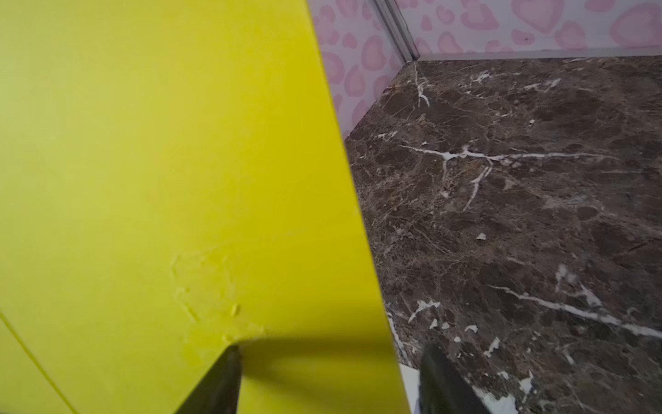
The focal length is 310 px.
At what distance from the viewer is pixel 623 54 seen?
391mm

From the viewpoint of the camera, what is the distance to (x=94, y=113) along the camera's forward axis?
63 mm

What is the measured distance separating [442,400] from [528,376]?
278mm

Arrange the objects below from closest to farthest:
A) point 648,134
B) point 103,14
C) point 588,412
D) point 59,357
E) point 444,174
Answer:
point 103,14 < point 59,357 < point 588,412 < point 648,134 < point 444,174

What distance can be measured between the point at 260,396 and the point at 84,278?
0.059m

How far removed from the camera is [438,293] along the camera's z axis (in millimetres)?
376

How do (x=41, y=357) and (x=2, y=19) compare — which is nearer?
(x=2, y=19)

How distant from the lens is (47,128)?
0.211 feet

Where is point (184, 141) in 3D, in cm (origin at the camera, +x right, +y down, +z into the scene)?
(-3.2, -1.3, 6.6)

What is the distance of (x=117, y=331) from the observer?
98mm

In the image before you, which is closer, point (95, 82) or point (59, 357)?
point (95, 82)

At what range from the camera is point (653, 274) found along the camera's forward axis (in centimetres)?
27.4

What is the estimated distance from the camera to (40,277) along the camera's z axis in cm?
8.5

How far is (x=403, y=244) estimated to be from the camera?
1.447ft

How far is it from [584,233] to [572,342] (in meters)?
0.103

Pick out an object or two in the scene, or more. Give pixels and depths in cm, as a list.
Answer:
- envelope (104, 124): 6.4 cm

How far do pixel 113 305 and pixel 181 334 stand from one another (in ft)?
0.066

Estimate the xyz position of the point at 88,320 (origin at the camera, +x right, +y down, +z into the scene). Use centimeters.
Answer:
(-7.4, 3.2, 9.6)
